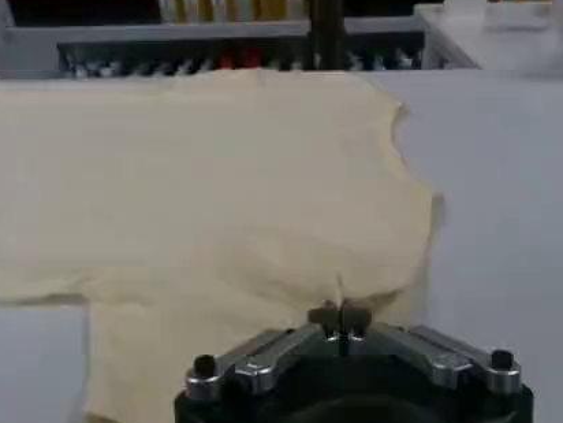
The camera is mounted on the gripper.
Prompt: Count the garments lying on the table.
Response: There is one garment on the table.

Prompt: Check whether the T-shirt at (160, 193) lies at a greater depth than pixel (473, 19). Reply YES or NO.
Response: NO

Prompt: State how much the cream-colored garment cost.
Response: Can't tell from the photo.

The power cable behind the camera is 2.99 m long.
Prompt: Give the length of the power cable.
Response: 2.99 m

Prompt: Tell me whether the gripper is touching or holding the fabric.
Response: Yes, it is.

Prompt: Any idea how far the T-shirt at (160, 193) is from pixel (350, 296)? In cm, please.
Response: approx. 20.0 centimetres

